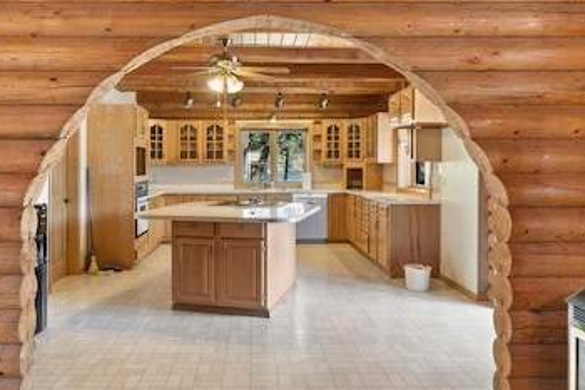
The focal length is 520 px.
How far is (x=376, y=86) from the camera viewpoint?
26.7 feet

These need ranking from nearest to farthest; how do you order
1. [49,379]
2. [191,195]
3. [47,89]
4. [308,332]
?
[47,89], [49,379], [308,332], [191,195]

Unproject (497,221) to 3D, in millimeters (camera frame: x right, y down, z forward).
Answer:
(1166, 147, 3023)

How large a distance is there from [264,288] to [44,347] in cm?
196

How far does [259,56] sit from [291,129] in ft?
13.5

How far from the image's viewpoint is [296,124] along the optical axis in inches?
393

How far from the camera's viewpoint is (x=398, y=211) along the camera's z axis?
6896 mm

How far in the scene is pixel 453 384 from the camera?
3587 mm

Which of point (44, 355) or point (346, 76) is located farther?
point (346, 76)

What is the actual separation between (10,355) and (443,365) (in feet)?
9.45

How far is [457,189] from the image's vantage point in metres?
6.25

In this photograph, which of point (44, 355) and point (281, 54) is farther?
point (281, 54)

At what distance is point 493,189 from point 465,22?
3.10 feet

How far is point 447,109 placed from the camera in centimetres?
293

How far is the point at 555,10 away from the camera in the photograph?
2874 mm

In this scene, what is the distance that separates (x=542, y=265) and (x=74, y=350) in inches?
134

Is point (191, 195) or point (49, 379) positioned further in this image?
point (191, 195)

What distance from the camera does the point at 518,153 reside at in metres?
2.89

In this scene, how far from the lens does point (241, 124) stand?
32.8 feet

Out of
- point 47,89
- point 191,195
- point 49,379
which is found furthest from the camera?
point 191,195

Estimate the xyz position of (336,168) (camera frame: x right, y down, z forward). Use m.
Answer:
(0.87, -0.55, 10.34)

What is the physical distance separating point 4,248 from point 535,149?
297 centimetres

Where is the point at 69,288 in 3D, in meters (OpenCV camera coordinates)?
(-2.61, 1.09, 6.05)
